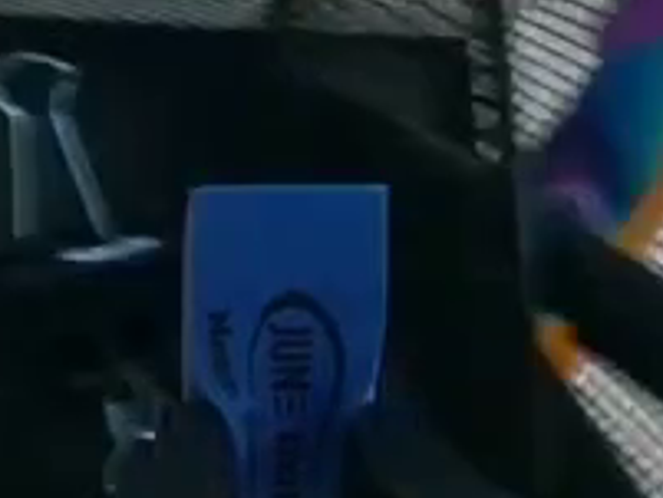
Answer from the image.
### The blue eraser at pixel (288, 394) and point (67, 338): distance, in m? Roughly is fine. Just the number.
0.07

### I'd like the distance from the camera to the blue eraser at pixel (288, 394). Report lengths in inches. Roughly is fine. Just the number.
4

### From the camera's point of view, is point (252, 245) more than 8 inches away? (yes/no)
No

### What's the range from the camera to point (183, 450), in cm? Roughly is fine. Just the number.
9

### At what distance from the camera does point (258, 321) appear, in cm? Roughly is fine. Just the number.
10

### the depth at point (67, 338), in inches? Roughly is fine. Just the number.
6

